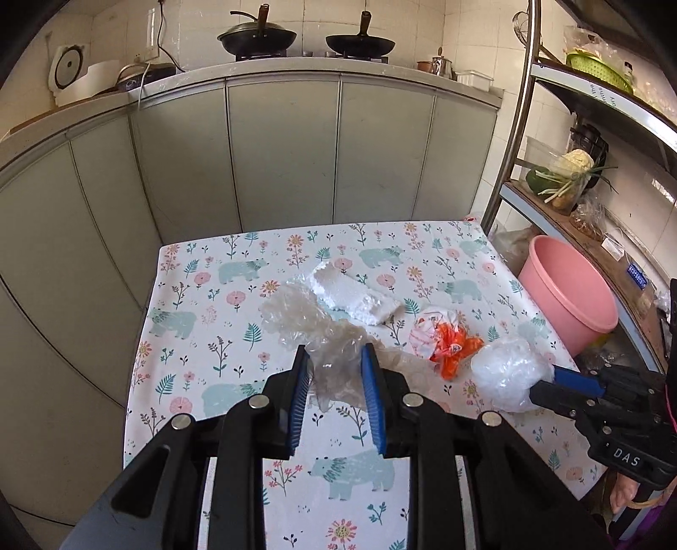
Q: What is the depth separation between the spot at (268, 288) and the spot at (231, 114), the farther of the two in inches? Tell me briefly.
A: 15.7 inches more distance.
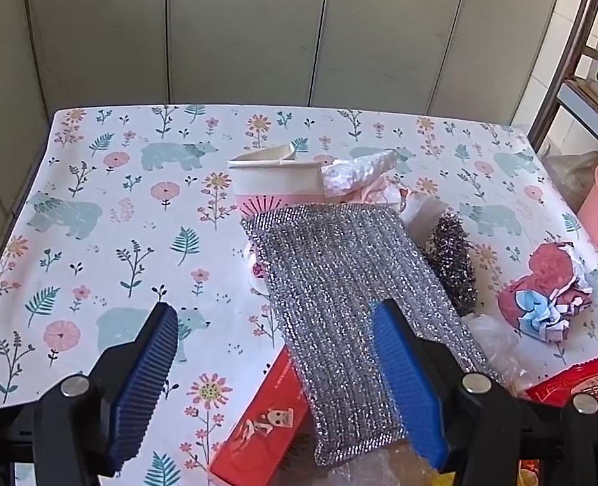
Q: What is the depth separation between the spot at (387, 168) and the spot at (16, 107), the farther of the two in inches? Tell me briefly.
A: 19.4 inches more distance.
